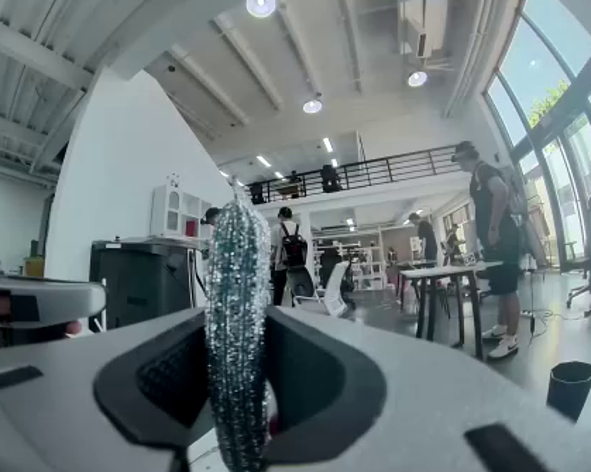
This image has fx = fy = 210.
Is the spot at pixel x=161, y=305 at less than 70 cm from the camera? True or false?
False
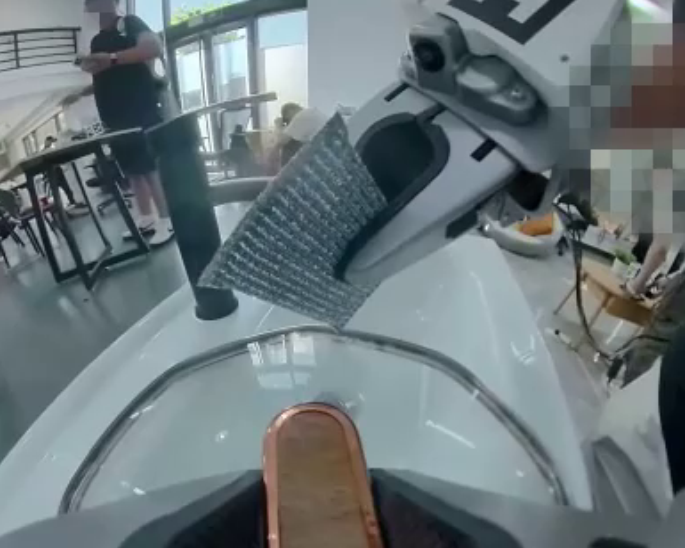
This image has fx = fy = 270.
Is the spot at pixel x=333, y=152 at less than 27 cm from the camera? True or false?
True
